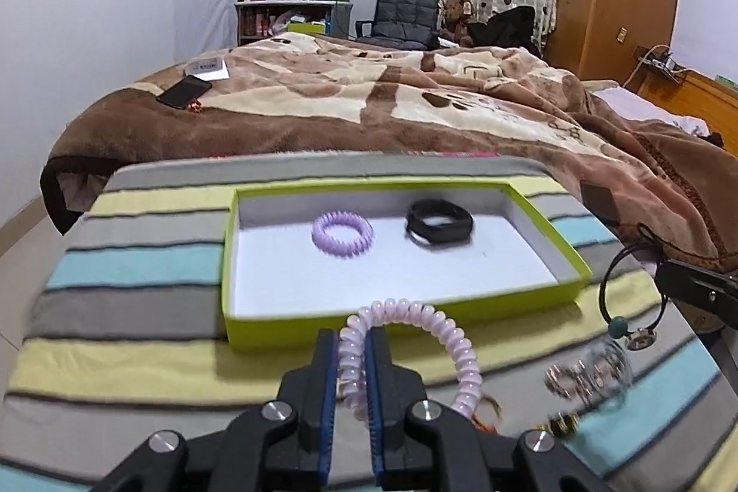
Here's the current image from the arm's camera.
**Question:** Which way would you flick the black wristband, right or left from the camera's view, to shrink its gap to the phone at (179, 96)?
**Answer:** left

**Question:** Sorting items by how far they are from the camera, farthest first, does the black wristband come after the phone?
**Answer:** yes

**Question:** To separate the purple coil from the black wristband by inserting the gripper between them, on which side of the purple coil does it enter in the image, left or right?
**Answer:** right

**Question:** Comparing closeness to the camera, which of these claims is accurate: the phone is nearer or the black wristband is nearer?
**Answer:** the black wristband is nearer

